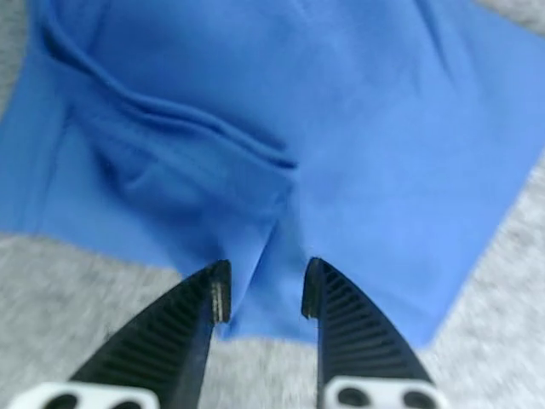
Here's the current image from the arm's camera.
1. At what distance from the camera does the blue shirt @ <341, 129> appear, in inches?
The blue shirt @ <341, 129> appears at a camera distance of 5.6 inches.
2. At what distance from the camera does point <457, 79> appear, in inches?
Point <457, 79> appears at a camera distance of 5.8 inches.
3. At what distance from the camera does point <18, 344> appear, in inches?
Point <18, 344> appears at a camera distance of 7.9 inches.
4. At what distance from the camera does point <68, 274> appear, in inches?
Point <68, 274> appears at a camera distance of 7.2 inches.
